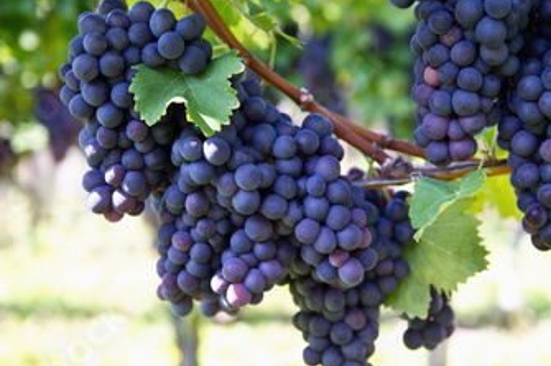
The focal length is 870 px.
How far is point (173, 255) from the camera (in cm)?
45.6
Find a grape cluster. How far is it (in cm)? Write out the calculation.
Pixel: (237, 194)
Edge pixels: (73, 40), (431, 345)
Apparent size = sqrt((431 - 73)^2 + (345 - 40)^2) = 470 px
Physical size ≈ 24.1 cm
Depth = focal length * physical size / apparent size = 870 * 24.1 / 470 = 44.6 cm
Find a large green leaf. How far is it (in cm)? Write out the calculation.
Pixel: (441, 258)
Edge pixels: (400, 312), (471, 199)
Apparent size = sqrt((471 - 400)^2 + (312 - 199)^2) = 133 px
Physical size ≈ 7.8 cm
Depth = focal length * physical size / apparent size = 870 * 7.8 / 133 = 51.0 cm
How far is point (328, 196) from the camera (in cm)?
44.1
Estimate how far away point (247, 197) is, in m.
0.426
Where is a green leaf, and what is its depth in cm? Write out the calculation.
Pixel: (189, 92)
Edge pixels: (134, 96), (236, 91)
Apparent size = sqrt((236 - 134)^2 + (96 - 91)^2) = 102 px
Physical size ≈ 4.9 cm
Depth = focal length * physical size / apparent size = 870 * 4.9 / 102 = 41.8 cm
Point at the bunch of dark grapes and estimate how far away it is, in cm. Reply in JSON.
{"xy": [535, 74], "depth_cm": 43.4}
